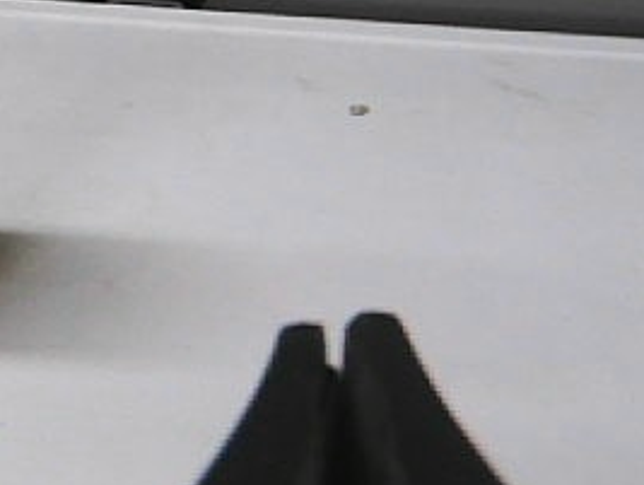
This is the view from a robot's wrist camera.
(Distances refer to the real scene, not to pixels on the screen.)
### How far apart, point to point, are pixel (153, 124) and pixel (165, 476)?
19.2cm

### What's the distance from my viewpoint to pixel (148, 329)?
38.8cm

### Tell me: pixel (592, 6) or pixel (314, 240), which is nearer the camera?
pixel (314, 240)

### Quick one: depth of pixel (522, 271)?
42.2cm

